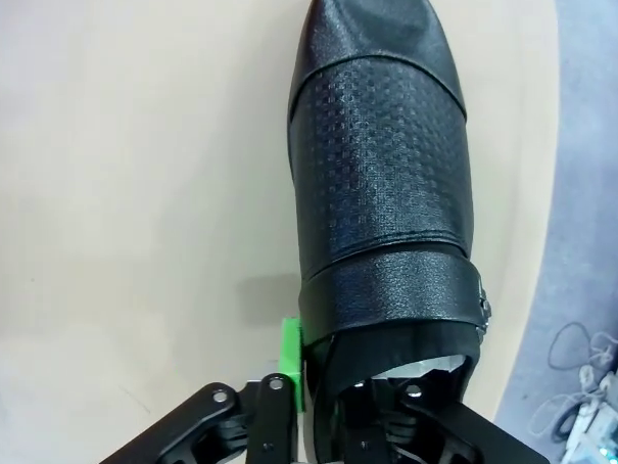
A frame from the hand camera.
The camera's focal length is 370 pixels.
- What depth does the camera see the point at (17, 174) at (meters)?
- about 0.172 m
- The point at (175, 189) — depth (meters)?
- about 0.183 m
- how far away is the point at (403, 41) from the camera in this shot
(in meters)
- about 0.138 m
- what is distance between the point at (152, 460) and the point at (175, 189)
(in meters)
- about 0.140 m
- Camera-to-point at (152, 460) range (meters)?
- about 0.068 m
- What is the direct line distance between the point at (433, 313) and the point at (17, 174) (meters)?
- about 0.230 m
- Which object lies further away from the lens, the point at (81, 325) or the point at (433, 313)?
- the point at (81, 325)
